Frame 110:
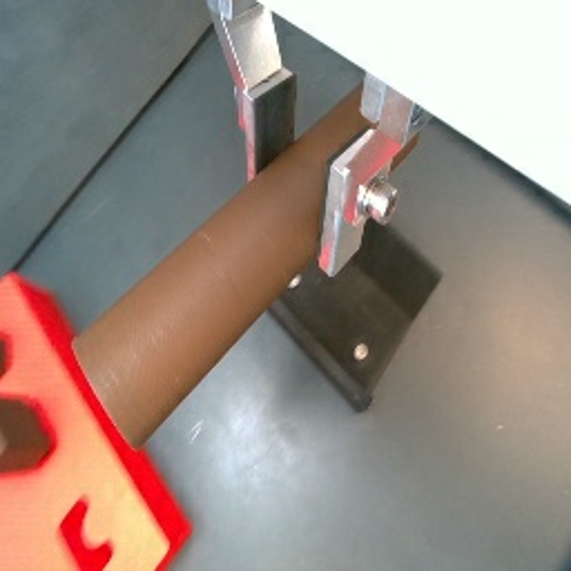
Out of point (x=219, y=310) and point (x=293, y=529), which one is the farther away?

Point (x=293, y=529) is the farther one.

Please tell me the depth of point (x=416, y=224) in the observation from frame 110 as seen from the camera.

Depth: 33 cm.

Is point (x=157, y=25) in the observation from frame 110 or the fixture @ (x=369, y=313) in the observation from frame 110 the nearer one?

Pretty sure it's the fixture @ (x=369, y=313) in the observation from frame 110.

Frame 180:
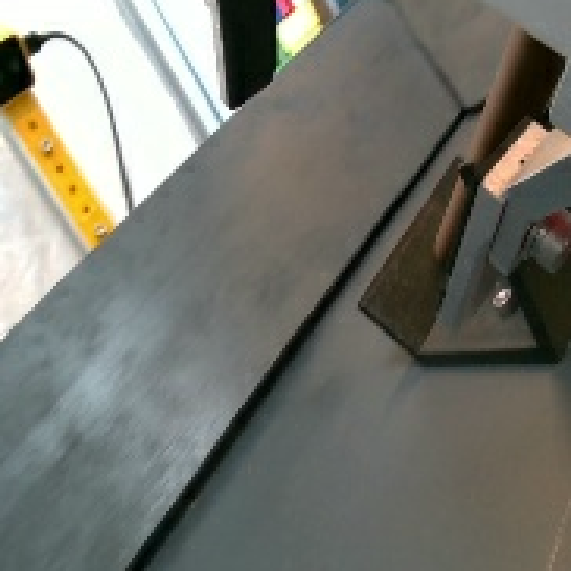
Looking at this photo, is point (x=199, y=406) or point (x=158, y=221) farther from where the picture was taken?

Point (x=158, y=221) is the more distant one.

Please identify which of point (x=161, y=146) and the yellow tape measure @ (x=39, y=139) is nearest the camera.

The yellow tape measure @ (x=39, y=139), I think.

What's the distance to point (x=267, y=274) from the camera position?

It's roughly 43 cm from the lens.

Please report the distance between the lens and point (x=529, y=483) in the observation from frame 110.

27 cm from the camera.

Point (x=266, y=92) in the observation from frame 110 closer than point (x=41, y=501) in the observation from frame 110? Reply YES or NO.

YES

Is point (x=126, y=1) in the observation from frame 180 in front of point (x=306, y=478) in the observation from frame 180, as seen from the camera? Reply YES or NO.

NO

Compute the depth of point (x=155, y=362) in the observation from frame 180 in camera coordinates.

Roughly 40 cm.

